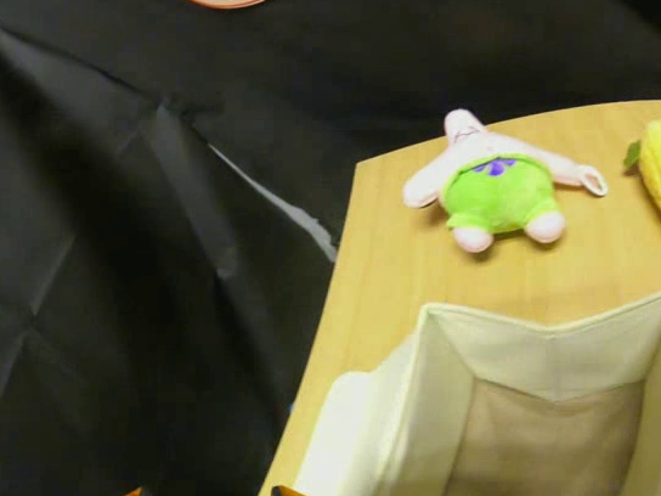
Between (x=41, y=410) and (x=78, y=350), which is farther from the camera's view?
(x=78, y=350)

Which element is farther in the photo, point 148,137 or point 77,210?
point 148,137

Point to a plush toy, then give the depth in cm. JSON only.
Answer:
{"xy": [497, 187], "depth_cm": 42.2}

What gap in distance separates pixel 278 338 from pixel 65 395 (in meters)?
0.601

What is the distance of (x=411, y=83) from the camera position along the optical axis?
2.446ft

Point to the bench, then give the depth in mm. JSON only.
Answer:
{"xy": [390, 266], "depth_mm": 605}

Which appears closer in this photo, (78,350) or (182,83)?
(78,350)

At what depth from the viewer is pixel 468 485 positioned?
1.047 ft

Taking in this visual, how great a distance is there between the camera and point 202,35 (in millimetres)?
712

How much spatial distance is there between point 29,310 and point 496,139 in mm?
833

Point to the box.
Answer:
(657, 412)

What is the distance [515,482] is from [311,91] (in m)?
0.854

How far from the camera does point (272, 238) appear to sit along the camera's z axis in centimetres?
111.7

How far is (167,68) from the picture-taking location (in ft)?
2.605

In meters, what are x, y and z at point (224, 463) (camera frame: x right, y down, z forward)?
(-0.233, 0.597, 0.809)

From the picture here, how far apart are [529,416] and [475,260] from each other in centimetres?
24.0

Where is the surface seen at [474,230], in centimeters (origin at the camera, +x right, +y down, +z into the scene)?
(17.0, -3.0, 44.9)

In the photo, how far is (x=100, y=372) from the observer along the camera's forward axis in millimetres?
651

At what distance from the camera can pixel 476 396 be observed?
0.378m

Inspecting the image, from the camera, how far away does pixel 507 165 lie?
42.1 centimetres
